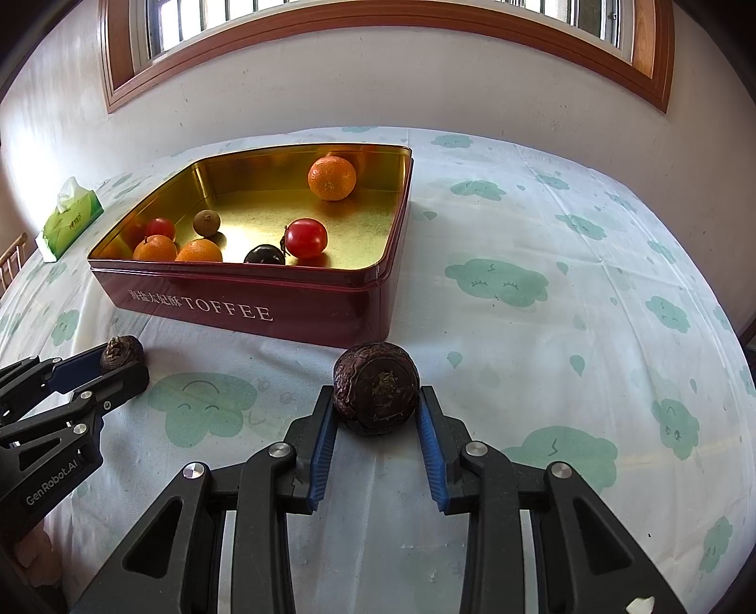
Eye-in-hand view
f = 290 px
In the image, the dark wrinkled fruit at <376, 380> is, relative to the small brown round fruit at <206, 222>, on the right.
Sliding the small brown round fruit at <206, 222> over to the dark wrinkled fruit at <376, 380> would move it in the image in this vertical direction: down.
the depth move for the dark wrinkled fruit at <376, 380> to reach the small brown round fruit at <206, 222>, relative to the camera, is farther
